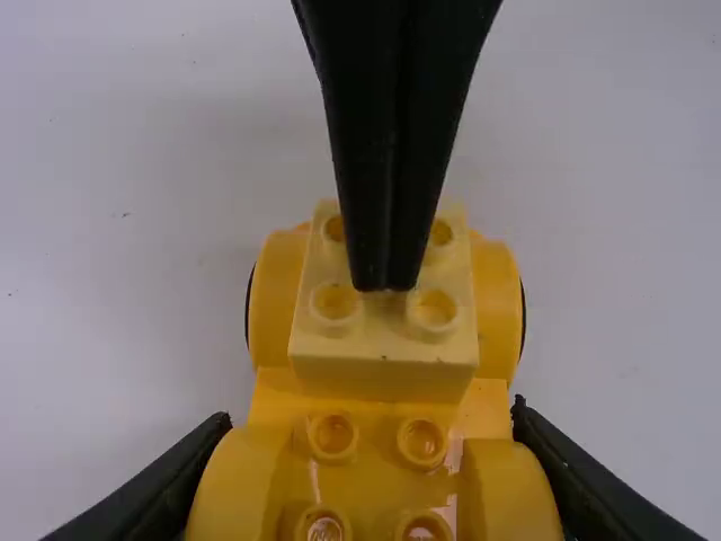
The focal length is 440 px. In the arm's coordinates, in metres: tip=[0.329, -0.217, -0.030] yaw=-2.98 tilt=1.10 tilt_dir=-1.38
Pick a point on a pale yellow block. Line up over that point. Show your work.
Pale yellow block: at (383, 372)
Going straight down, the gripper lands at: (372, 434)
Offset right in the image ≈ 0.003 m
Offset up in the image ≈ 0.001 m
Image right, in the arm's axes = (cos(yaw), sin(yaw)) = (cos(-2.98), sin(-2.98)) = (-0.987, -0.161)
Image up, in the arm's axes = (-sin(yaw), cos(yaw)) = (0.161, -0.987)
Move = offset right · image right + offset up · image up = 0.003 · (-0.987, -0.161) + 0.001 · (0.161, -0.987) = (-0.003, -0.001) m
Goal = tip + move = (0.329, -0.217) + (-0.003, -0.001) = (0.326, -0.218) m
Length of the move = √((-0.003)² + (-0.001)²) = 0.003 m
Already lined up (within 0.02 m)? 0.003 < 0.02, so yes
